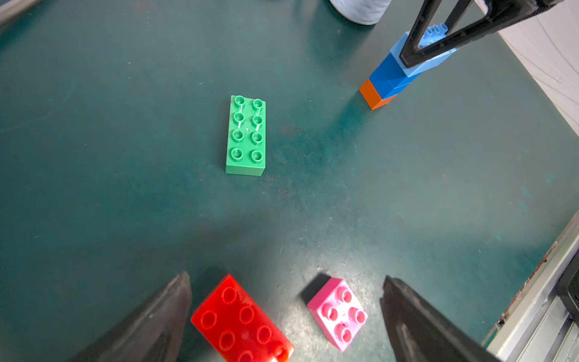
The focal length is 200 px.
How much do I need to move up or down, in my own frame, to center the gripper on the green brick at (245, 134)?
40 mm up relative to the gripper axis.
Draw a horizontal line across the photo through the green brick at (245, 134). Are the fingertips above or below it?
The fingertips appear below the green brick at (245, 134) in the photo.
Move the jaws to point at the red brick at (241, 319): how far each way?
Go 28 mm left and 43 mm down.
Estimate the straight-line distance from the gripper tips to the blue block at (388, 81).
Estimated at 226 mm.
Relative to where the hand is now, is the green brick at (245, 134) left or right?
My answer: left.
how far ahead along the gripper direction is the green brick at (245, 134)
The green brick at (245, 134): 106 mm.
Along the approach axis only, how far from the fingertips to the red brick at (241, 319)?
About 12 mm, forward only.
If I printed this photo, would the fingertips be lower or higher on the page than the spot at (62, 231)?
The fingertips are lower in the photo.
